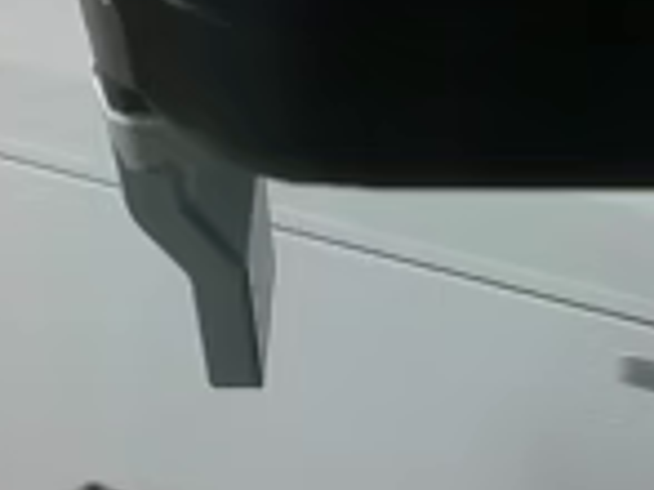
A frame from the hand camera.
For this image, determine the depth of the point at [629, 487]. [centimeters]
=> 118.8 cm
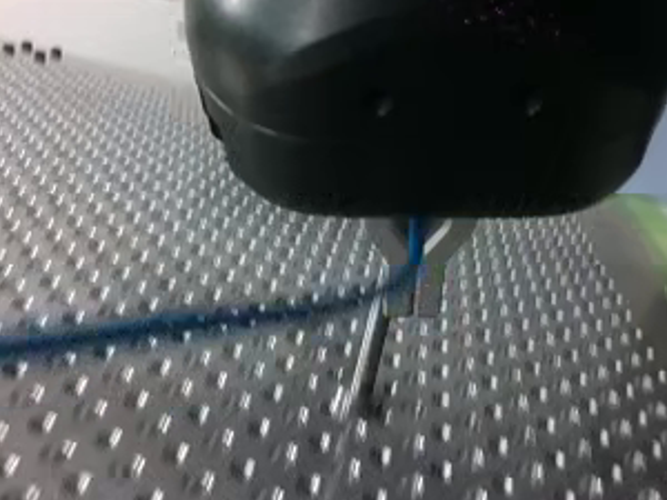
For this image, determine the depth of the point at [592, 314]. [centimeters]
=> 34.5 cm
